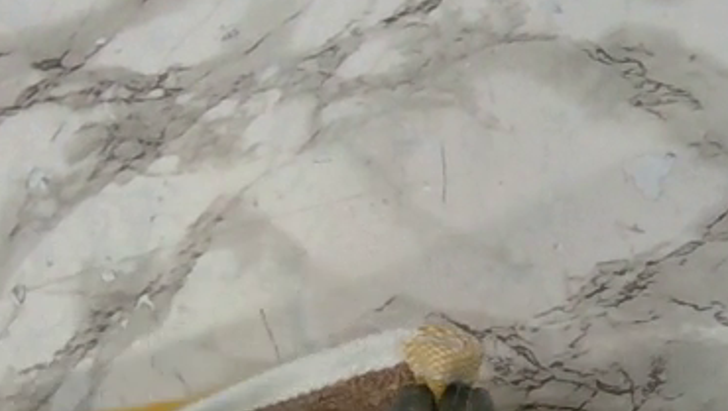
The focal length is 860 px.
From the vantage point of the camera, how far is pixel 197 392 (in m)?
0.31

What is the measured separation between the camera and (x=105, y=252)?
1.112 ft

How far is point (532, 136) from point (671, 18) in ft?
0.19

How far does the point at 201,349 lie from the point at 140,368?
2.6 cm

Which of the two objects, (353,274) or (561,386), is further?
(353,274)

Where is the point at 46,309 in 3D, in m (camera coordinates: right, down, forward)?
(-0.120, 0.041, 0.344)

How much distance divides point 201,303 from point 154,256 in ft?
0.09

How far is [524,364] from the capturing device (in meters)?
0.27

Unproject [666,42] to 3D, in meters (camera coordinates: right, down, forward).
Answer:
(0.098, -0.053, 0.273)

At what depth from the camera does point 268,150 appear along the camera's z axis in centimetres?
32.1

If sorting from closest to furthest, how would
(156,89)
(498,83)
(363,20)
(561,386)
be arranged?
(561,386), (498,83), (363,20), (156,89)

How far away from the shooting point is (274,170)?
0.32 m

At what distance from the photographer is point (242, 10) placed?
0.34m

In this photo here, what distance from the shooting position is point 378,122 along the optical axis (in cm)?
30.6

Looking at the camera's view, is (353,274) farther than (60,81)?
No

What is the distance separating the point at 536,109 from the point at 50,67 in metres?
0.20

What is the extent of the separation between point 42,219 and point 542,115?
200 millimetres

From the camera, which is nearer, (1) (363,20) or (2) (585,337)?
(2) (585,337)

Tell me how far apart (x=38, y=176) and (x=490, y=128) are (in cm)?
18.4

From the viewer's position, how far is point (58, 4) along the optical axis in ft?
1.22

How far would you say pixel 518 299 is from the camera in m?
0.27

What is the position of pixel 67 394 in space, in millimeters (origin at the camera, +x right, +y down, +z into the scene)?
(-110, 72, 332)

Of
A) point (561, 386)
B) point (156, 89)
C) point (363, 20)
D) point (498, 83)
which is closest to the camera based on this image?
point (561, 386)
